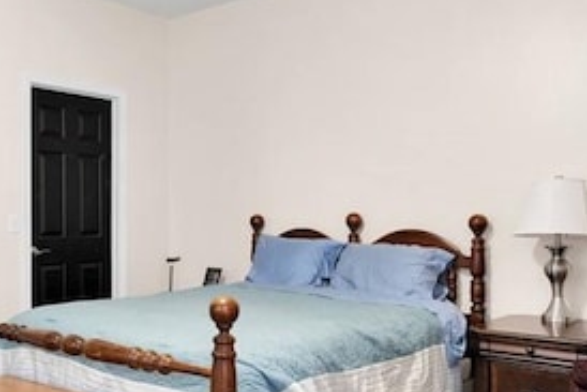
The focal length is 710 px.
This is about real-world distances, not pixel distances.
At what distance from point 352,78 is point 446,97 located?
2.07 feet

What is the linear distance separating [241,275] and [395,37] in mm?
1877

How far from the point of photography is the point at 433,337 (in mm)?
3393

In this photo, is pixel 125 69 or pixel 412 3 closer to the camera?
pixel 412 3

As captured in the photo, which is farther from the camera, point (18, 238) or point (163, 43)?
point (163, 43)

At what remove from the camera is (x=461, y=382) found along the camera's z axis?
143 inches

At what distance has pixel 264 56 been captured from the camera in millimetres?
4972

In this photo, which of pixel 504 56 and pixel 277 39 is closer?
pixel 504 56

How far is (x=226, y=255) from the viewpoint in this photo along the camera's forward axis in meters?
5.11

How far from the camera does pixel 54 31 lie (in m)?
4.64

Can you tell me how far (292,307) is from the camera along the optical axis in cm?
337

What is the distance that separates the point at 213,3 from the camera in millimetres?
5190

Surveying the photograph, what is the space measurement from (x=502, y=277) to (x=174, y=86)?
282 centimetres

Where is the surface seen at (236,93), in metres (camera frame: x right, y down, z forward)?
(-0.42, -0.72, 5.11)

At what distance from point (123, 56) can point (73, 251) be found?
1.47 meters

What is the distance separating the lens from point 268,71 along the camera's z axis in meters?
4.95

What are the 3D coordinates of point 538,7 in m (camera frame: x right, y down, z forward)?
(1.22, -0.95, 3.94)

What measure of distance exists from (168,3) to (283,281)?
227 centimetres

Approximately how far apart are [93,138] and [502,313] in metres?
2.93

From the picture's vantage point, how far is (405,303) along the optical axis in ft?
11.8

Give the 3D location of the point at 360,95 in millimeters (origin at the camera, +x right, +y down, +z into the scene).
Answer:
(391, -609, 4527)
